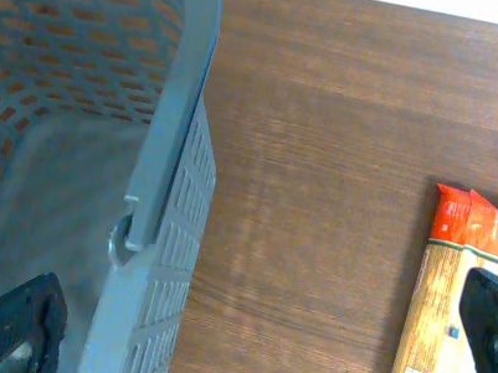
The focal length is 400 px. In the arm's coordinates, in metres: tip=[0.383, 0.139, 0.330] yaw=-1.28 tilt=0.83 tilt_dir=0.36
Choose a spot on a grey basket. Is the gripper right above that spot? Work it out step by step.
Grey basket: pixel (42, 26)
Going straight down, the gripper lands at: (288, 305)
Error right in the image ≈ -0.188 m
Error up in the image ≈ 0.202 m
Image right, in the arm's axes = (cos(yaw), sin(yaw)) = (cos(-1.28), sin(-1.28)) = (0.287, -0.958)
Image up, in the arm's axes = (-sin(yaw), cos(yaw)) = (0.958, 0.287)
Move = error right × image right + error up × image up = -0.188 × (0.287, -0.958) + 0.202 × (0.958, 0.287) = (0.140, 0.238) m
New position = tip + move = (0.383, 0.139) + (0.140, 0.238) = (0.523, 0.377) m
Length of the move = √(0.140² + 0.238²) = 0.276 m
Lined up (within 0.02 m)? 0.276 ≥ 0.02, so no
